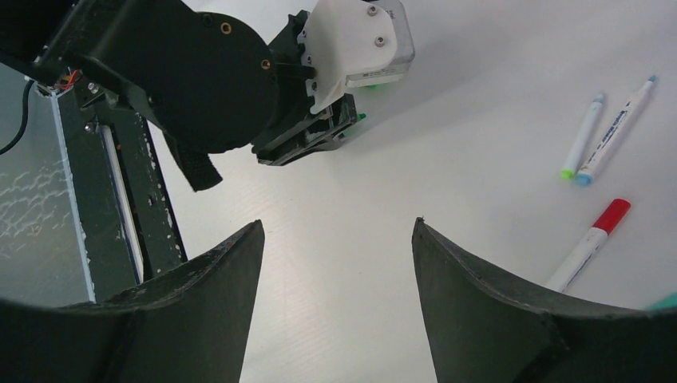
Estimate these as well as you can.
how far is the hand from the red-ended pen at the finger tips
Answer: ~24.9 cm
